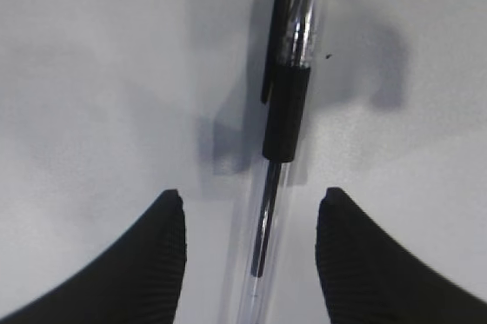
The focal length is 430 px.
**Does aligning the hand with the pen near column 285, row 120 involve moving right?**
yes

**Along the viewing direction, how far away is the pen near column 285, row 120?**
The pen near column 285, row 120 sits about 0.132m away.

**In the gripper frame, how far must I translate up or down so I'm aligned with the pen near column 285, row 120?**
You need 0.016m up.

